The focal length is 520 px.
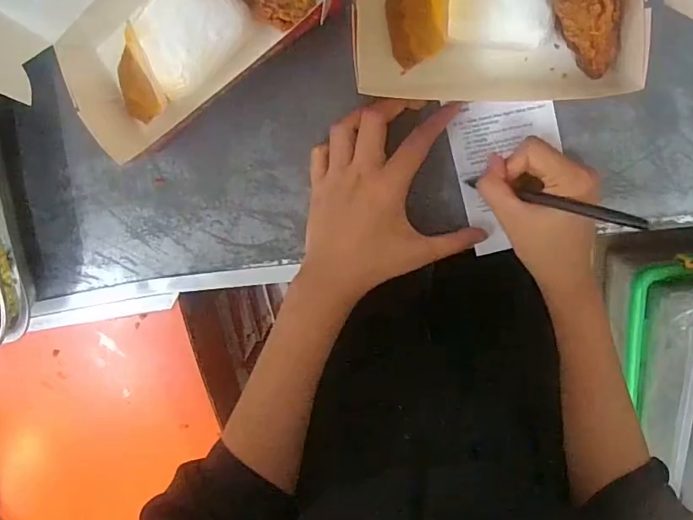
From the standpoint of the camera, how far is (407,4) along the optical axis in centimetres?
31.2

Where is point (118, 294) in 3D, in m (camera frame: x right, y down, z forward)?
(-0.201, 0.026, 0.422)

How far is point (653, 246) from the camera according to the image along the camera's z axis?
1.068 metres

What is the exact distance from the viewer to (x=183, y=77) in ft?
1.081

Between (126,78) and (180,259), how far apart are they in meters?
0.147

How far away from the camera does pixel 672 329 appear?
30.85 inches

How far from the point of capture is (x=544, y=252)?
32.3cm

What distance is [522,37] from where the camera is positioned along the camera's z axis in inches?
11.70

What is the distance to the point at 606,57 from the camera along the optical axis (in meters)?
0.296

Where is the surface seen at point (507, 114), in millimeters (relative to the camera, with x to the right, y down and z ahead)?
(109, -105, 345)

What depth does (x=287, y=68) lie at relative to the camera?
365 mm

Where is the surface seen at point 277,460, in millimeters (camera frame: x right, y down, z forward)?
(-48, 125, 311)

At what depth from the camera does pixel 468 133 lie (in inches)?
13.91

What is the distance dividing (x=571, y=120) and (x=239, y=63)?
9.37 inches
